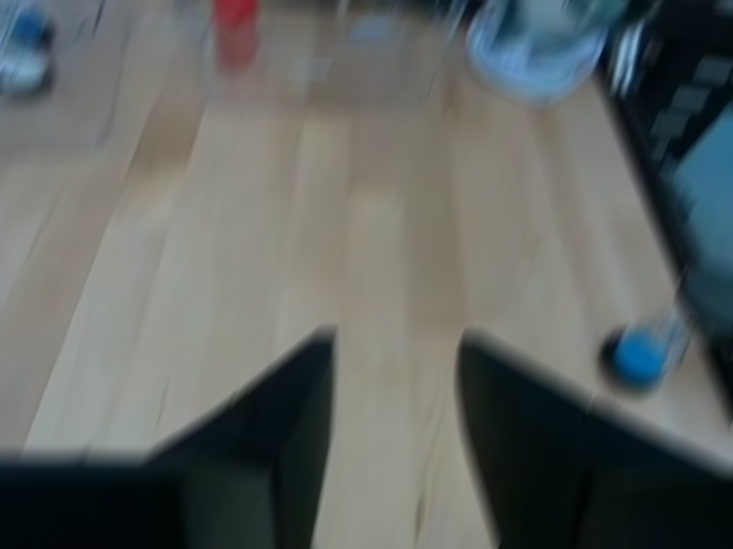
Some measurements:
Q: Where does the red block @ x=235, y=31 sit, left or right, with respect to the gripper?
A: Left.
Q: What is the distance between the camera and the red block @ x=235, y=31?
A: Around 0.422 meters.
